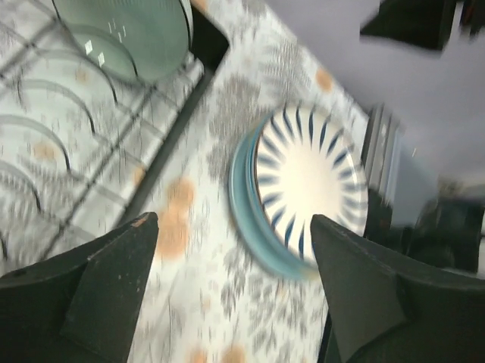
Pushing the dish rack at (88, 139) rightward: does that bring it nearer the image centre?
Answer: yes
To slide the dish rack at (88, 139) to the nearest side edge of the photo, which way should it move, right or left?
Answer: left
